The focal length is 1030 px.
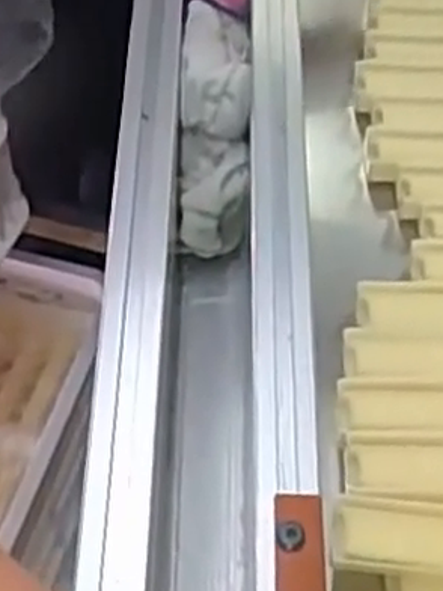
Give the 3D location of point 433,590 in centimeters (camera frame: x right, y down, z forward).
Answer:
(10.8, 15.0, 51.6)

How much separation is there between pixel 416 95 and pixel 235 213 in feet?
0.664

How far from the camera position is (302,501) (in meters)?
0.419

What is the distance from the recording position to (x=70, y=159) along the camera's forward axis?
1249 millimetres

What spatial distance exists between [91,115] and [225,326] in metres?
0.589

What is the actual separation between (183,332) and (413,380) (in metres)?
0.150

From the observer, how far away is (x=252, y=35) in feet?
2.099

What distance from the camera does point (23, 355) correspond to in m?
1.118

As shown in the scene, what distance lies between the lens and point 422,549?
1.684 ft

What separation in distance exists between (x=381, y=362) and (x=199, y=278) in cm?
14.1

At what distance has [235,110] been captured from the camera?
61.8 cm

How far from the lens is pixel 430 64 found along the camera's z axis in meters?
0.779

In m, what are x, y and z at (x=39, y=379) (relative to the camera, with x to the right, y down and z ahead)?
(-0.191, 0.089, 1.098)

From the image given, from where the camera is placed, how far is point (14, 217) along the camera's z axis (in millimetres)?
929

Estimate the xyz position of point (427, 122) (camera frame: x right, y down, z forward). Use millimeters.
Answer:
(149, -124, 746)

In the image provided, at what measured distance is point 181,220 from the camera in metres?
0.634
